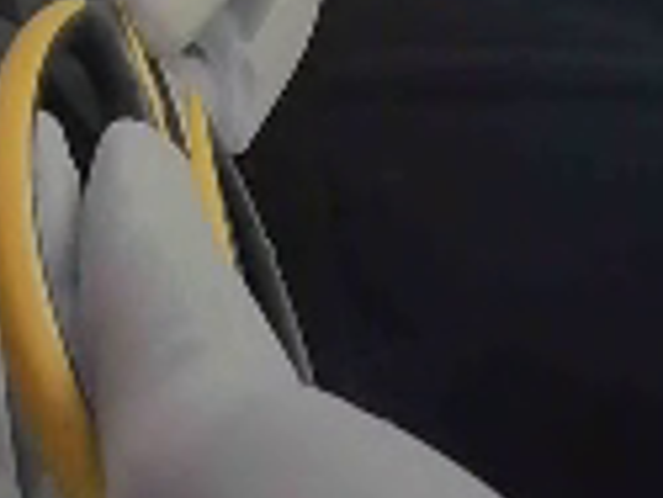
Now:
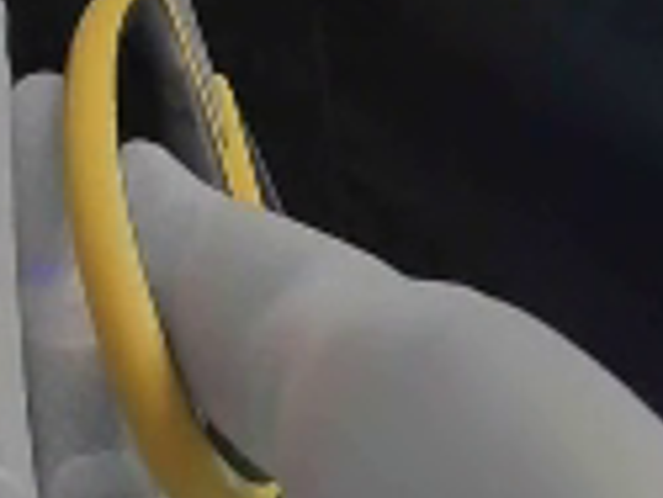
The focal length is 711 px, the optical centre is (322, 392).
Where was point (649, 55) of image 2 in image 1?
[662, 320]
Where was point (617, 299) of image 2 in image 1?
out of view
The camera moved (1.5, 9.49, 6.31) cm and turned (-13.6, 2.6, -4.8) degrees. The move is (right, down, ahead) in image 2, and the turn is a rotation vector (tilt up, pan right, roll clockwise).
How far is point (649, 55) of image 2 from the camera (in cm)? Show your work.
In image 1: (662, 320)
Lens distortion: too large to triangulate
Depth: about 83.0 cm
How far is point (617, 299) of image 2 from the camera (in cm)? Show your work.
In image 1: out of view, so can't triangulate
Depth: about 74.7 cm
